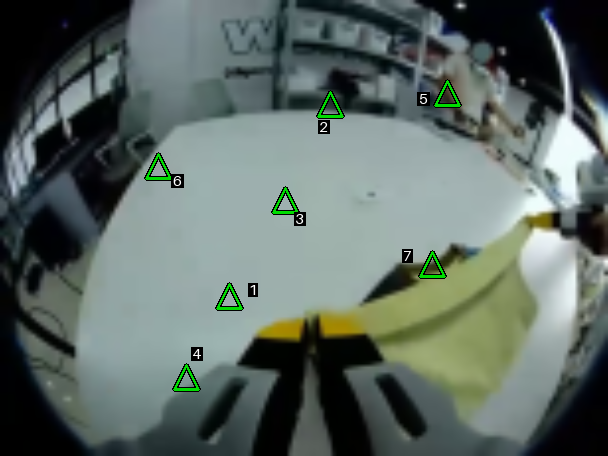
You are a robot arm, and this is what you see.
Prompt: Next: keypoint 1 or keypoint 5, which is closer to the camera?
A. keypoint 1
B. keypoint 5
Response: A.

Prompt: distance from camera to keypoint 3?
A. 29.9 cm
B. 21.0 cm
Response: A.

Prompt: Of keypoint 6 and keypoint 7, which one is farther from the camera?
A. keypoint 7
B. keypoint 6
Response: B.

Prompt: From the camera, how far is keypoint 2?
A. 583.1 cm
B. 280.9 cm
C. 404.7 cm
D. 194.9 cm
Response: D.

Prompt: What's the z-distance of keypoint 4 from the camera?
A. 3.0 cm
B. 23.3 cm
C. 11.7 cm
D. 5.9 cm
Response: C.

